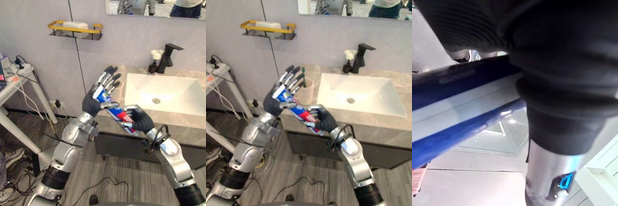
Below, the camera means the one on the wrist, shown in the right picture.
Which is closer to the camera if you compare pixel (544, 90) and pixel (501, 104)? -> Pixel (544, 90).
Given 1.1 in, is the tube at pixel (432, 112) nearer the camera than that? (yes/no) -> No.
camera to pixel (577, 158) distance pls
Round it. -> 3 in.
